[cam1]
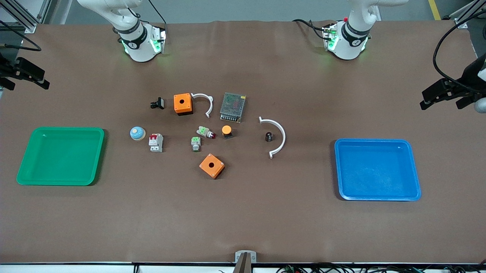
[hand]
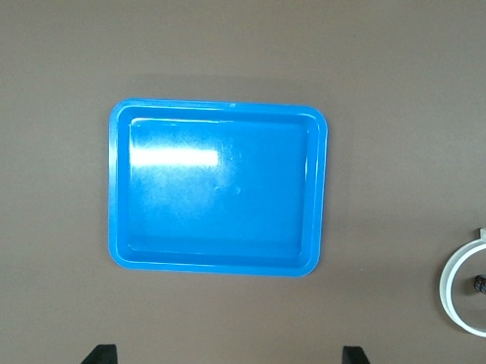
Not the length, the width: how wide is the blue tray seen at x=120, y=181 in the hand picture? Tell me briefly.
Something like 0.334 m.
